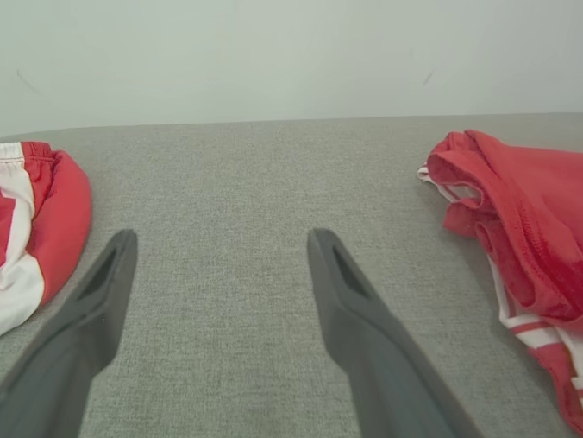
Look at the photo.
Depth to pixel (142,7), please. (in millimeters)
534 millimeters.
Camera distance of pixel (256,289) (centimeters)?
23.4 centimeters.
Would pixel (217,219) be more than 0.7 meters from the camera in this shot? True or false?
False.
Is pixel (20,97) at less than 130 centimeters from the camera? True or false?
True.
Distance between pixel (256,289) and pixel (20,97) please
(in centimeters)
55.3 centimeters.
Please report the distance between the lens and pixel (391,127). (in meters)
0.448 meters.
